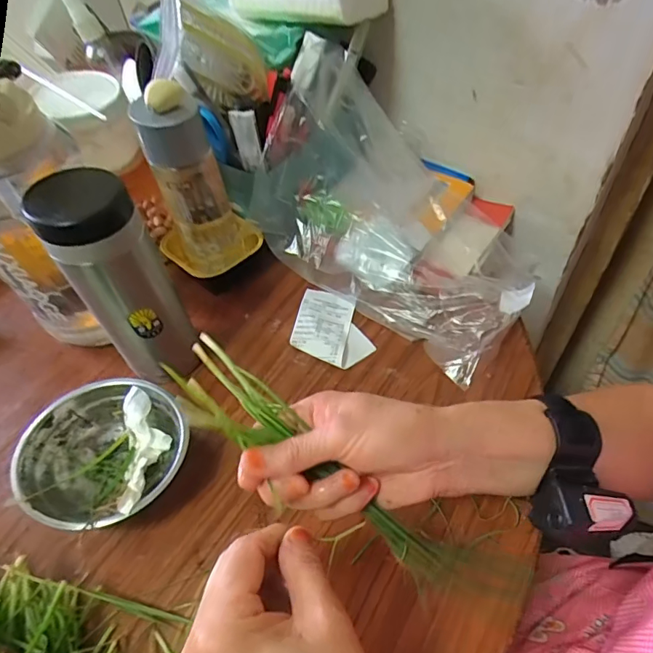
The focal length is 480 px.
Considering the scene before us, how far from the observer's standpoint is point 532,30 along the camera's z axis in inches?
17.47

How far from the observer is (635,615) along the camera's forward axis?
0.272 metres

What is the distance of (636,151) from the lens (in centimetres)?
57.8

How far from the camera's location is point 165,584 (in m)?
0.353

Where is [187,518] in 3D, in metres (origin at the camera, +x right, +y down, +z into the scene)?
(-0.108, 0.154, 0.383)

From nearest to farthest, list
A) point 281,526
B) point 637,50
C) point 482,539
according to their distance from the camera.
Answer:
1. point 281,526
2. point 482,539
3. point 637,50

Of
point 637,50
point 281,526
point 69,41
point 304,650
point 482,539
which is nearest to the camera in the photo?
point 304,650

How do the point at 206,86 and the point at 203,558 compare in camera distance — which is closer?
the point at 203,558

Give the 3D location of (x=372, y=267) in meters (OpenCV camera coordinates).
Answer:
(0.051, -0.056, 0.507)

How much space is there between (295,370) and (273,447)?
0.191 m

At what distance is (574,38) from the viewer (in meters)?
0.433

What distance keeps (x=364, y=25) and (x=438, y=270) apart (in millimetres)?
235

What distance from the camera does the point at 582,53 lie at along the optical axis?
44.1 centimetres

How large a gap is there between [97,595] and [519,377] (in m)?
0.392

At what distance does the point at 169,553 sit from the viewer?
368mm

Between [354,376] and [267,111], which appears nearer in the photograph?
[354,376]

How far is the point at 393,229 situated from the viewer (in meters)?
0.504

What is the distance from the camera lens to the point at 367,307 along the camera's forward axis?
0.503 meters

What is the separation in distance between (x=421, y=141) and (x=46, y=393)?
482mm

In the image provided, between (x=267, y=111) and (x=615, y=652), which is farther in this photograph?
(x=267, y=111)

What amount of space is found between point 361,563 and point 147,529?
0.556 feet

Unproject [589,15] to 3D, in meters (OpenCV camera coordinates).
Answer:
(0.228, -0.262, 0.429)

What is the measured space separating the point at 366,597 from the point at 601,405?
0.229 meters
